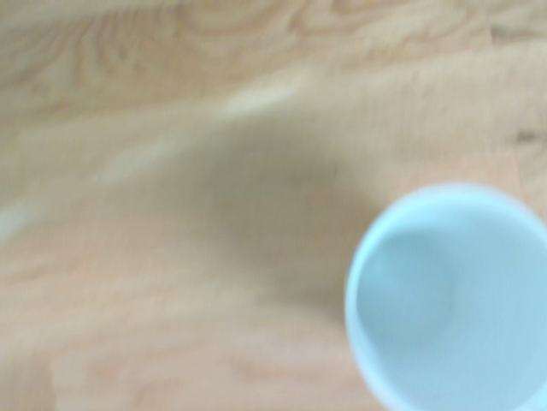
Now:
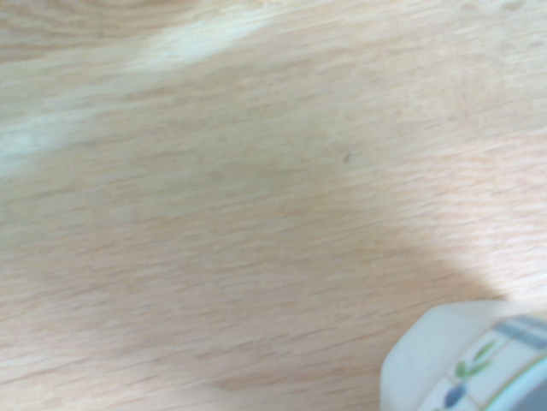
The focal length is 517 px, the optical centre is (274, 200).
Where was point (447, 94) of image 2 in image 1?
[392, 137]
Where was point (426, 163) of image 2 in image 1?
[380, 175]
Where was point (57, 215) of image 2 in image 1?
[171, 196]
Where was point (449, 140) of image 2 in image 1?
[393, 163]
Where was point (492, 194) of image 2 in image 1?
[417, 195]
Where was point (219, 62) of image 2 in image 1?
[265, 115]
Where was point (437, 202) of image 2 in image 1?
[386, 198]
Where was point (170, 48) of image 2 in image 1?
[238, 106]
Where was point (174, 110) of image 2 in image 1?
[239, 140]
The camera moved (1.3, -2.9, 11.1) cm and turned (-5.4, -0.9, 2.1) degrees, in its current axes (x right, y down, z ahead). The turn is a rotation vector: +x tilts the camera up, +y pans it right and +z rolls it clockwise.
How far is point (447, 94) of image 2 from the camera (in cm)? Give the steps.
In image 1: (392, 137)
Lens distortion: small
Corrected for the turn = (392, 137) rotated by (5.4, 0.9, -2.1) degrees = (399, 82)
Parallax in x = 399 − 447 = -48 px
Pixels from centre = 399 − 274 = 125 px
Depth = (focal length × move right − pixels from centre × move ahead) / parallax = (517 × 1.3 − 125 × 11.1) / (-48) = (672.1 − 1387.5) / (-48) = -715.4 / (-48) = 14.9 cm
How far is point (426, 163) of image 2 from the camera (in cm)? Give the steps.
In image 1: (380, 175)
Lens distortion: small
Corrected for the turn = (380, 175) rotated by (5.4, 0.9, -2.1) degrees = (388, 122)
Parallax in y = 122 − 163 = -41 px
Pixels from centre = 122 − 200 = -78 px
Depth = (focal length × move down − pixels from centre × move ahead) / parallax = (517 × (-2.9) − (-78) × 11.1) / (-41) = (-1499.3 − (-865.8)) / (-41) = -633.5 / (-41) = 15.5 cm
